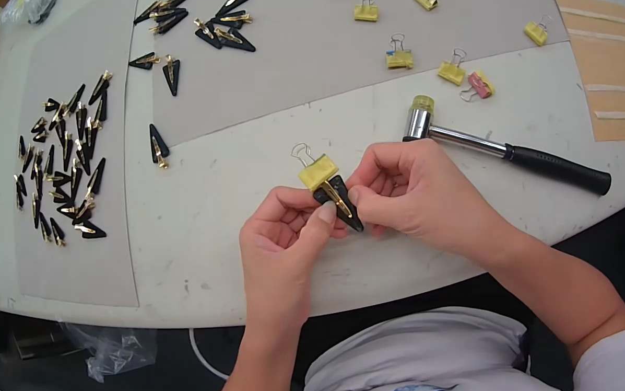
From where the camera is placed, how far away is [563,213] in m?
0.257

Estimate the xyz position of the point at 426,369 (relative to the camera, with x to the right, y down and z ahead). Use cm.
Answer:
(12.9, 20.4, 31.7)

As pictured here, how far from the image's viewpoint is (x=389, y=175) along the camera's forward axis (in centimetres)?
26.5

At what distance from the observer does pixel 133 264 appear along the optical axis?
34.7 centimetres

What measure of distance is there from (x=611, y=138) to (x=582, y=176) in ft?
0.263

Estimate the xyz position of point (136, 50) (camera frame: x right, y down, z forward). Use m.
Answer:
(-0.260, -0.205, 0.384)

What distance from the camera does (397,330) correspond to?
0.377 metres

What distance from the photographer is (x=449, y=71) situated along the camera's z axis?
0.284m

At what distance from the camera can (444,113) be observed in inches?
11.44

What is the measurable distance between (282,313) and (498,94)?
291 mm

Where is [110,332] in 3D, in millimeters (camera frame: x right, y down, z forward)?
(-370, 266, 473)

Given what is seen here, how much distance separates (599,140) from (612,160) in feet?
0.098

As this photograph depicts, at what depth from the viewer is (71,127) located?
399 millimetres

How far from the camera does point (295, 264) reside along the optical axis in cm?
23.1

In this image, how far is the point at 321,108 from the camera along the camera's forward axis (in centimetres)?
31.8

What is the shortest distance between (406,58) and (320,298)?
0.256m

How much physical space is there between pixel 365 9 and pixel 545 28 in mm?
227

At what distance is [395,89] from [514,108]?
0.131 meters
